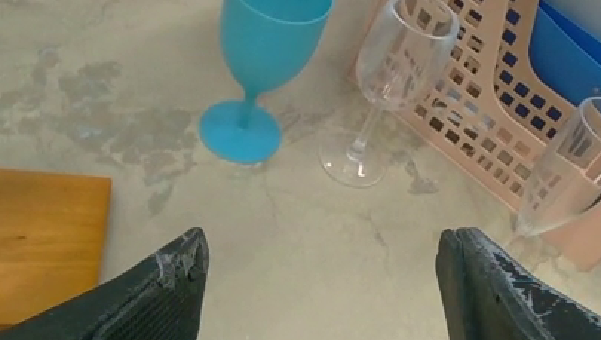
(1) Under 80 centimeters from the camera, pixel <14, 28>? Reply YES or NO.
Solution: YES
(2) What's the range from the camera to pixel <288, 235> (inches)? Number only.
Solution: 21
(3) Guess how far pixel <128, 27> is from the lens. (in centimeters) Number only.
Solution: 64
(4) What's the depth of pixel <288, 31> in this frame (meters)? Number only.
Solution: 0.45
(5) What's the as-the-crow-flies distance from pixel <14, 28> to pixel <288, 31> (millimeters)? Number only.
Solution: 295
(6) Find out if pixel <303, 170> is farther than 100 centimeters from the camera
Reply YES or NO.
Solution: NO
